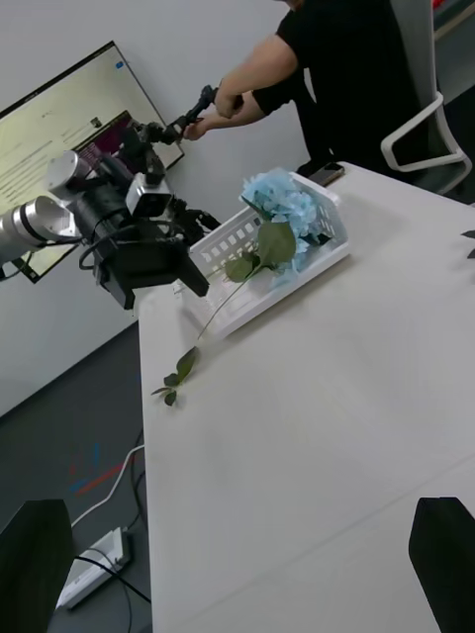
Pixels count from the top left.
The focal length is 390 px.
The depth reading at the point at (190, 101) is 218.1 cm.
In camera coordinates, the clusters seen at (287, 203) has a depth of 78.9 cm.
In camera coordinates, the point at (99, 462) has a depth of 201.8 cm.
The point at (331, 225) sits 79.6 cm from the camera.
